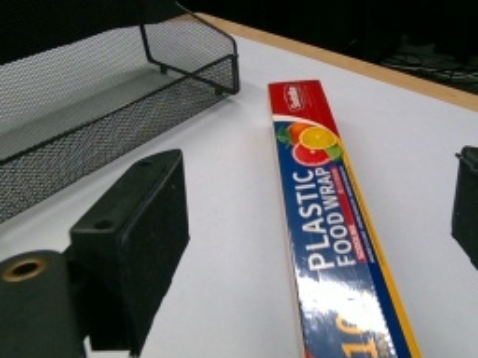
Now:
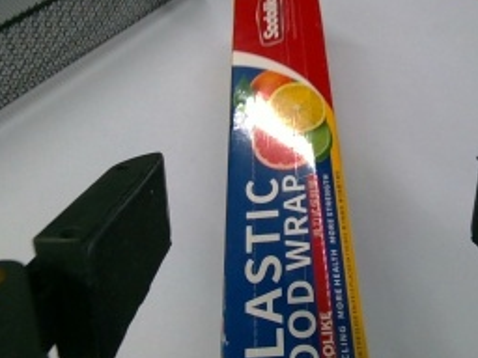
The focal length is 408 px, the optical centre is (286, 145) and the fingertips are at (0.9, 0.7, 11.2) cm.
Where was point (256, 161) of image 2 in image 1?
[297, 163]
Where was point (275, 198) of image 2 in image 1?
[312, 179]
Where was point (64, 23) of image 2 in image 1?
[134, 120]
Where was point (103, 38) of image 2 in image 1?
[165, 128]
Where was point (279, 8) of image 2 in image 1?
[298, 93]
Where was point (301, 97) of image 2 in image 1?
[319, 133]
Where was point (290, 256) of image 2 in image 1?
[326, 203]
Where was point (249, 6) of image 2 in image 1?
[278, 93]
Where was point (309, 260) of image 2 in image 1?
[337, 203]
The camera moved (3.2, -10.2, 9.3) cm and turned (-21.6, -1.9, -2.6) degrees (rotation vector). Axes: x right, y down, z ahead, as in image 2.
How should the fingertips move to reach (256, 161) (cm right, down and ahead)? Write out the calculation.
Same point in image 1: (297, 163)
Lens distortion: small
Corrected for the turn = (297, 163) rotated by (21.6, 1.9, 2.6) degrees = (315, 5)
Shift in y = 5 - 161 = -156 px
Pixels from centre = 5 - 145 = -140 px
Depth = (focal length × move down - pixels from centre × move ahead) / shift = (408 × (-10.2) - (-140) × 9.3) / (-156) = (-4161.6 - (-1302)) / (-156) = -2859.6 / (-156) = 18.3 cm
Right of the camera = (x - centre x) × depth / focal length = (256 - 286) × 18.3 / 408 = -1.3 cm
Down from the camera = (y - centre y) × depth / focal length = (161 - 145) × 18.3 / 408 = 0.7 cm
From the fingertips = (right, down, depth) - fingertips = (-1.3, 0.7, 18.3) - (0.9, 0.7, 11.2) = (-2.2, 0.0, 7.1) cm
Between the fingers? no
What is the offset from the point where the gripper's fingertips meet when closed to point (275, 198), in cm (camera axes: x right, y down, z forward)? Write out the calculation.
Same point in image 1: (312, 179)
Lens distortion: small
Corrected for the turn = (312, 179) rotated by (21.6, 1.9, 2.6) degrees = (329, 23)
Shift in y = 23 - 198 = -175 px
Pixels from centre = 23 - 145 = -122 px
Depth = (focal length × move down - pixels from centre × move ahead) / shift = (408 × (-10.2) - (-122) × 9.3) / (-175) = (-4161.6 - (-1134.6)) / (-175) = -3027 / (-175) = 17.3 cm
Right of the camera = (x - centre x) × depth / focal length = (275 - 286) × 17.3 / 408 = -0.5 cm
Down from the camera = (y - centre y) × depth / focal length = (198 - 145) × 17.3 / 408 = 2.2 cm
From the fingertips = (right, down, depth) - fingertips = (-0.5, 2.2, 17.3) - (0.9, 0.7, 11.2) = (-1.4, 1.5, 6.1) cm
Between the fingers? no
